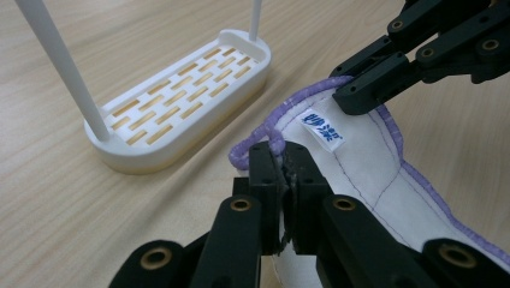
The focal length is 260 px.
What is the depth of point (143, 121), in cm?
18.8
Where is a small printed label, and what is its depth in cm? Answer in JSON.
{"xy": [315, 123], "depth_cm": 12.8}
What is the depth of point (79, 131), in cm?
18.9
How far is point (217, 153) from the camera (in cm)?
19.4
